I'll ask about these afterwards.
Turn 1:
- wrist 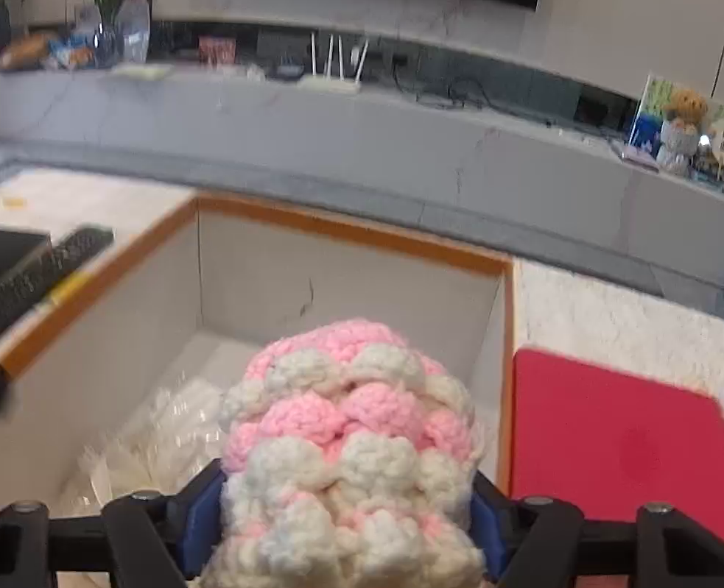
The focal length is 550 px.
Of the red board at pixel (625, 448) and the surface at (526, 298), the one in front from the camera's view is the red board at pixel (625, 448).
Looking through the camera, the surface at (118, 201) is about 56 centimetres away.
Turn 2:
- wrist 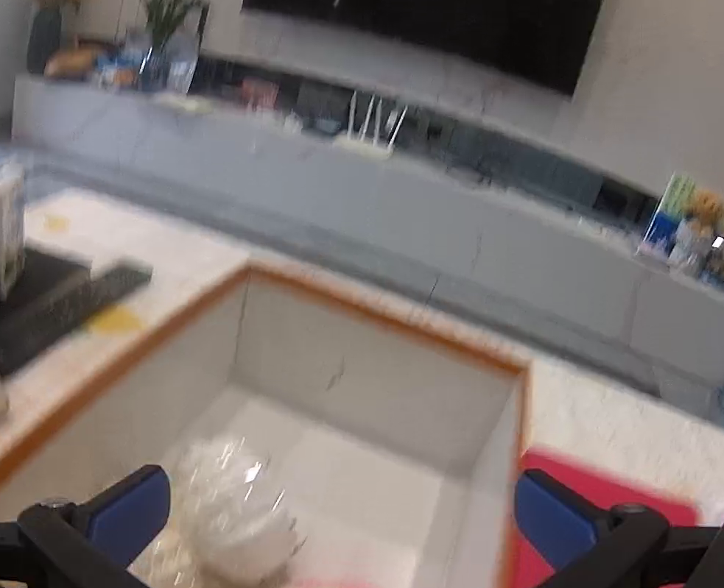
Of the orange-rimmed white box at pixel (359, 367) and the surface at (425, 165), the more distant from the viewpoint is the surface at (425, 165).
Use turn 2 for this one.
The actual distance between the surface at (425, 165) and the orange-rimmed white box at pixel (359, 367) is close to 140 centimetres.
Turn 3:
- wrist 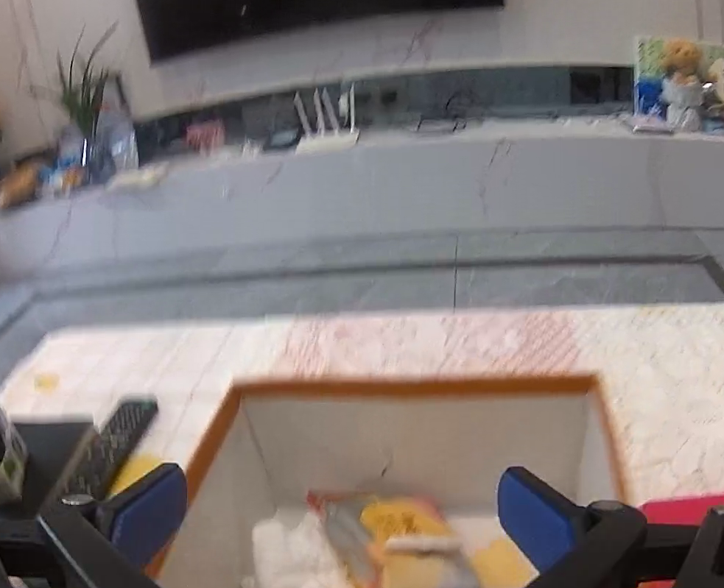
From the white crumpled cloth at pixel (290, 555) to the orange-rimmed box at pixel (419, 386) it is 12 centimetres.
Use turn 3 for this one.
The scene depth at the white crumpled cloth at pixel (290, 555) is 27 centimetres.
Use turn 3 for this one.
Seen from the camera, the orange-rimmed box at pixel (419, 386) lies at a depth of 28 centimetres.
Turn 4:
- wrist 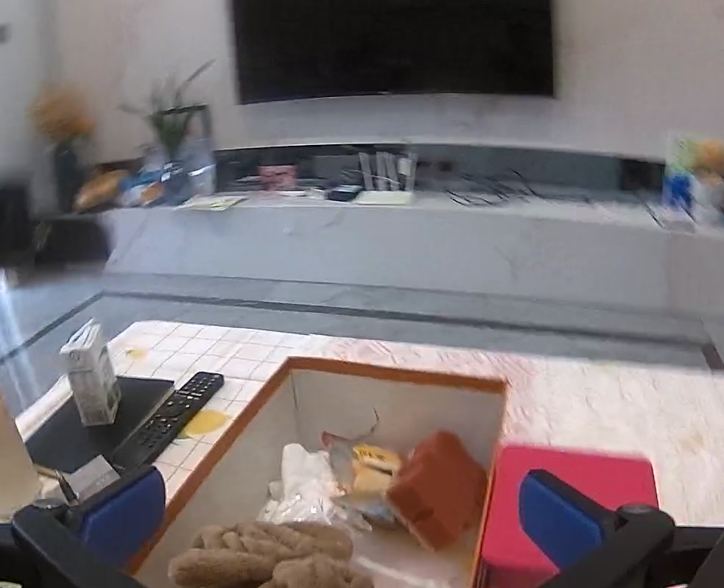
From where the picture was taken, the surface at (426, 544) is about 37 centimetres away.
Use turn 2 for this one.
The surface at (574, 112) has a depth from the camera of 162 centimetres.
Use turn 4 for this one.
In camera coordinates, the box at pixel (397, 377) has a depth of 47 centimetres.
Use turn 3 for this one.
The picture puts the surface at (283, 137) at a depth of 167 centimetres.
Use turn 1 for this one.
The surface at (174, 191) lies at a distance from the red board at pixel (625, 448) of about 55 centimetres.
